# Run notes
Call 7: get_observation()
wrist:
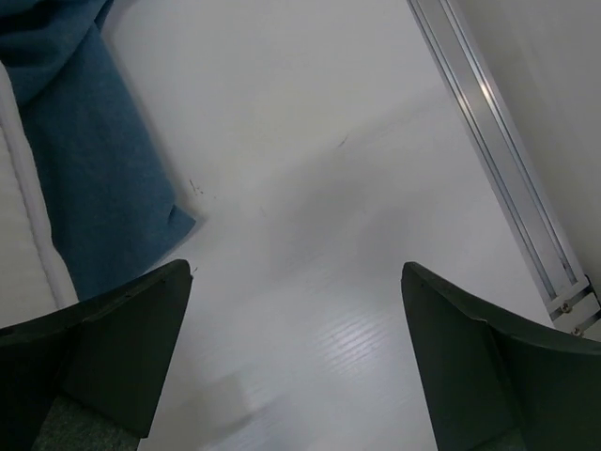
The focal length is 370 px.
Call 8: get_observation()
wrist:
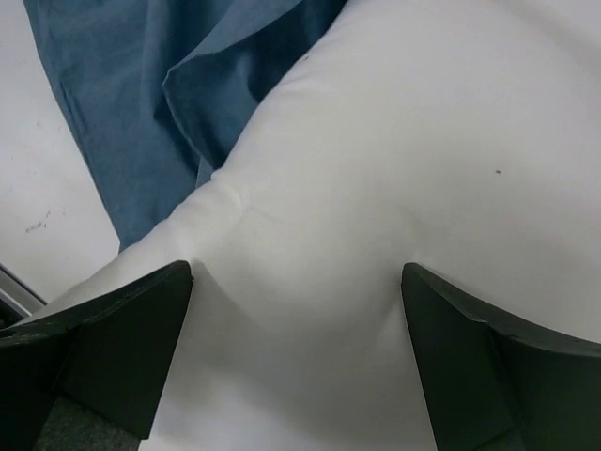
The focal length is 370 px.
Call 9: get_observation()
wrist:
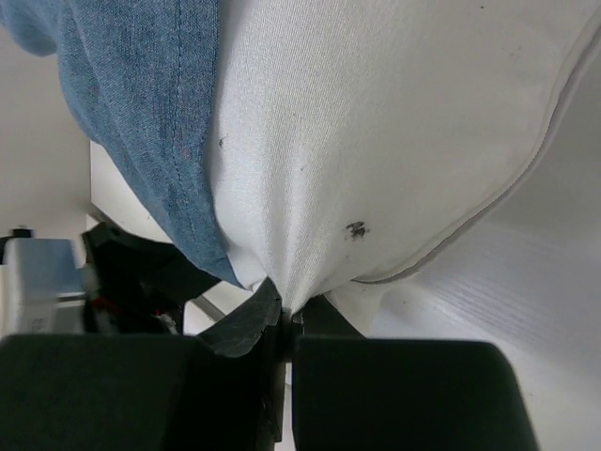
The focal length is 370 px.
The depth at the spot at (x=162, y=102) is four inches.
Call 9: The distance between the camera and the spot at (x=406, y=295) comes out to eleven inches.
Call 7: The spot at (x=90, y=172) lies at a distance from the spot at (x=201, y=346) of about six inches.
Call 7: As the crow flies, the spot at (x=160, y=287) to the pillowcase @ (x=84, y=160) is six inches.
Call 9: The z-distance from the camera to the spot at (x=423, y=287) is eleven inches.
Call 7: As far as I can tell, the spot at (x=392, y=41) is twelve inches from the camera.
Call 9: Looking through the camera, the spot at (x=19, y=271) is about six inches away.
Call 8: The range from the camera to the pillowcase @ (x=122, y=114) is fourteen inches.
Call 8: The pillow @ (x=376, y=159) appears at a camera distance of six inches.
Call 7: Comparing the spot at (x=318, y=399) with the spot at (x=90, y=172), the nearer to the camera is the spot at (x=90, y=172).
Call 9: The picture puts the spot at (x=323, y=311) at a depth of four inches.
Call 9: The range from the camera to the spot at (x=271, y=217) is four inches.
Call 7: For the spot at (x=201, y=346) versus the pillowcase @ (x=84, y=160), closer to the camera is the pillowcase @ (x=84, y=160).
